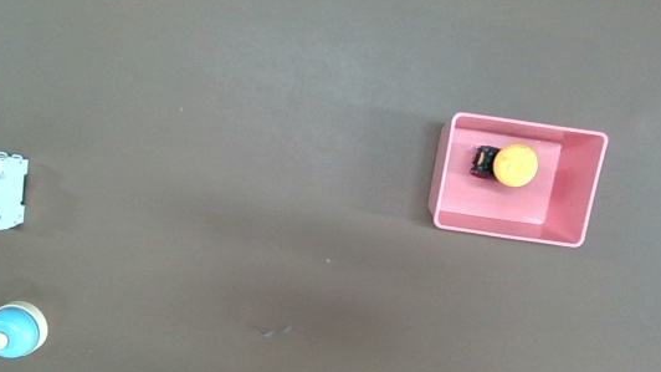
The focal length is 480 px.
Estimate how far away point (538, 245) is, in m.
0.53
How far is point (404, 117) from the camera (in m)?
0.51
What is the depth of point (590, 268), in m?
0.53
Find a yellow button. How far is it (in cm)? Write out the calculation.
Pixel: (516, 164)
Edges: (493, 165), (537, 165)
Span in pixels = 537 - 493 = 44 px
Real span ~ 3.9 cm
Depth = focal length * real span / span in pixels = 480 * 3.9 / 44 = 42.5 cm
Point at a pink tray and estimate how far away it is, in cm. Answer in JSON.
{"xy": [546, 210], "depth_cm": 51.5}
